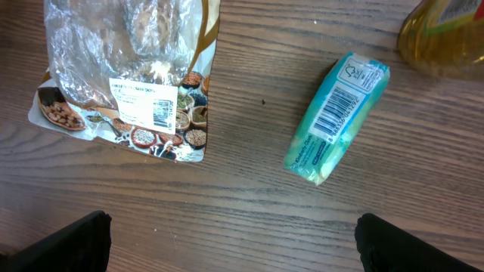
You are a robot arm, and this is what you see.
The yellow bottle lies ahead of the gripper tips, along the gripper axis, by 4.7 cm.
For the jaws to reach the brown PanTree snack pouch, they need to travel 8.9 cm left, 2.7 cm up and 11.0 cm forward.
The arm's lateral step to align the jaws with the yellow bottle is 9.1 cm right.
In the wrist camera frame, the gripper points at the yellow bottle by going up.
